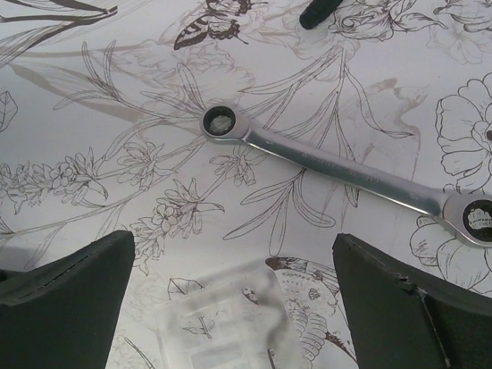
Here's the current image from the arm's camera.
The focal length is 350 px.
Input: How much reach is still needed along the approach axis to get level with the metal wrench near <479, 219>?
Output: Roughly 2.4 inches.
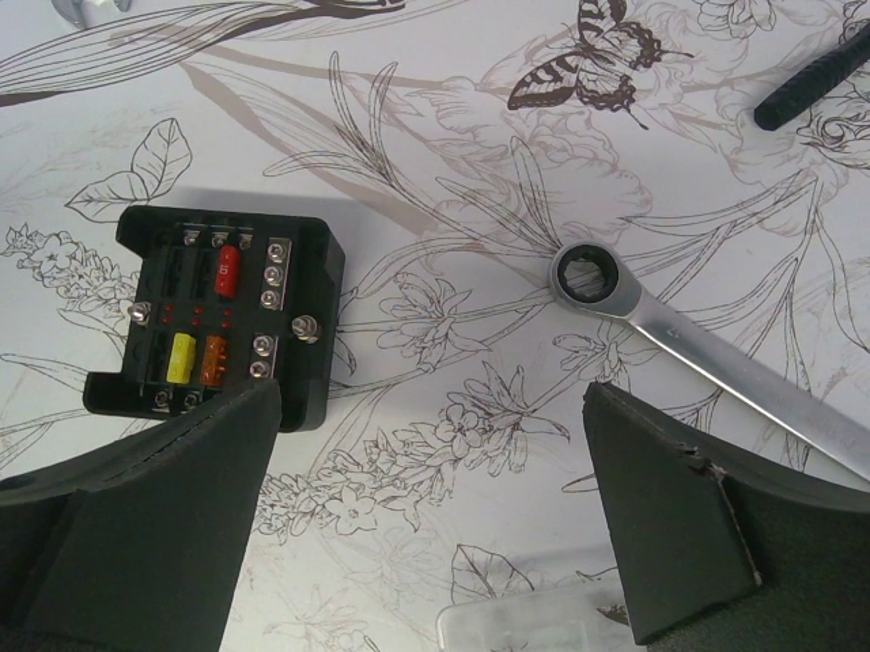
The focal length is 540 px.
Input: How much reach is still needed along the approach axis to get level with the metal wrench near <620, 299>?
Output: Roughly 2.9 inches.
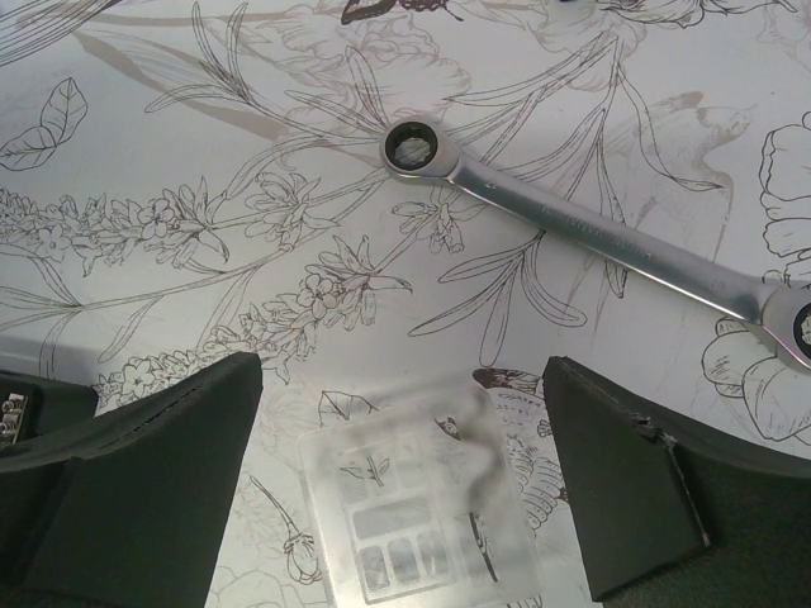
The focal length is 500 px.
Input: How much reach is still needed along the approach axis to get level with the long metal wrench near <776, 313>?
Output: Roughly 2.0 inches.
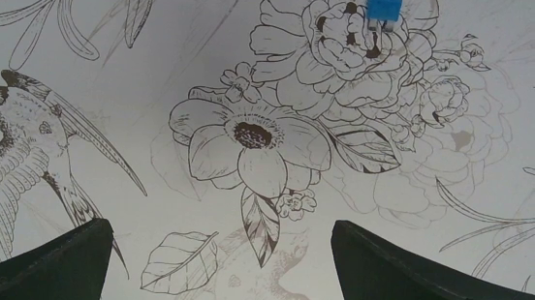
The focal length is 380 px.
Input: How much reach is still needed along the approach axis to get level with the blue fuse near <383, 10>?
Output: Roughly 5.2 inches.
